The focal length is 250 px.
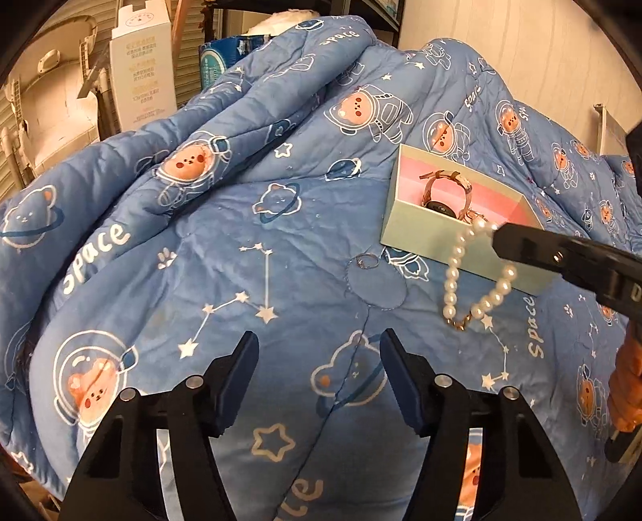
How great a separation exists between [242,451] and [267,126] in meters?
0.27

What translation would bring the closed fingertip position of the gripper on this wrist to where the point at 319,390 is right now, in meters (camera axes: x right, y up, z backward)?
(0.000, -0.034, 0.002)

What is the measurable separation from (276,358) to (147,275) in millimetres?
113

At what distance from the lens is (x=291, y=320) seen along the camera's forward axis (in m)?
0.15

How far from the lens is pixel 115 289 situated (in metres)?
0.13

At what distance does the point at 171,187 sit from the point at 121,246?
65 millimetres

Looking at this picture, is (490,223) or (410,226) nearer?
(490,223)

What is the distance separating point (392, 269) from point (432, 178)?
12.2 cm

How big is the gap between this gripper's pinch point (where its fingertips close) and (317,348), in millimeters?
21

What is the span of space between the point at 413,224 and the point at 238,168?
0.619 feet

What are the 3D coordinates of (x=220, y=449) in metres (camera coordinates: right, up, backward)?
(-0.051, -0.092, -0.093)

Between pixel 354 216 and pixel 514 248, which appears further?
pixel 354 216

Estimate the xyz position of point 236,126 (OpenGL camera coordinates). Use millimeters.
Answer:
(-81, 139, -200)

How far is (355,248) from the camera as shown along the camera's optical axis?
0.21 meters

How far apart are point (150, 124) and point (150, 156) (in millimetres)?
50

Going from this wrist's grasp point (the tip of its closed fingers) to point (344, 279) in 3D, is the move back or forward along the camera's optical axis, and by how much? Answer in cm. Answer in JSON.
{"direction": "forward", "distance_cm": 5.7}

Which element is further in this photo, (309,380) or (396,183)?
(396,183)

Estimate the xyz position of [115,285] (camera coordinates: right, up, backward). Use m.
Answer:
(-0.144, -0.011, -0.129)

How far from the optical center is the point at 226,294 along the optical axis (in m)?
0.16

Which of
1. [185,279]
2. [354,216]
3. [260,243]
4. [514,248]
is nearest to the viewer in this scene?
[514,248]

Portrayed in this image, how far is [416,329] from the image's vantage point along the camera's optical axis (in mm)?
165

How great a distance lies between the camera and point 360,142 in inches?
10.61

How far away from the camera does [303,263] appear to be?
0.19m

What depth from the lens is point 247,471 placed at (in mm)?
89

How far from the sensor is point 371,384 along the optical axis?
0.442ft

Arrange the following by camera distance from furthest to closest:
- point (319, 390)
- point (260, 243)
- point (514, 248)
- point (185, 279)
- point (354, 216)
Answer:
point (354, 216)
point (260, 243)
point (185, 279)
point (319, 390)
point (514, 248)

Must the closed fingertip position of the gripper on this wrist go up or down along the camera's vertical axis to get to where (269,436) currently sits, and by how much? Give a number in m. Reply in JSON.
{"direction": "down", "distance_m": 0.052}
